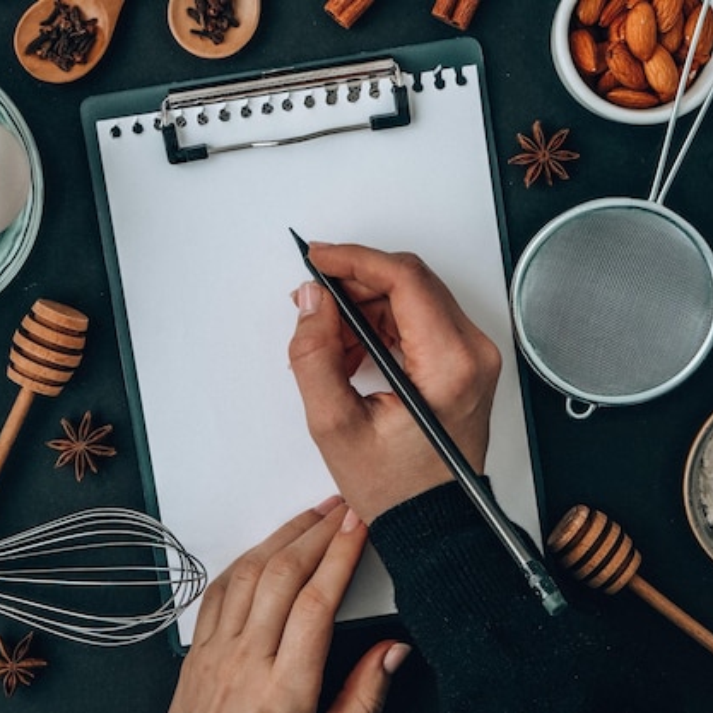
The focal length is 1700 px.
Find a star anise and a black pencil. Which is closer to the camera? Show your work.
Star anise: at (82, 445), depth ≈ 67.5 cm
Black pencil: at (441, 440), depth ≈ 61.1 cm
Comparison: 61.1 < 67.5
Closer to the camera: black pencil
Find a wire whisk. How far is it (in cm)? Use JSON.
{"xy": [57, 577], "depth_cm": 69.0}
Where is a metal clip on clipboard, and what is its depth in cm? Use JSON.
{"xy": [282, 89], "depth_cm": 67.3}
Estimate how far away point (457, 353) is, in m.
0.62
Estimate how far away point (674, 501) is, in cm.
68.7
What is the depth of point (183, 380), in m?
0.68
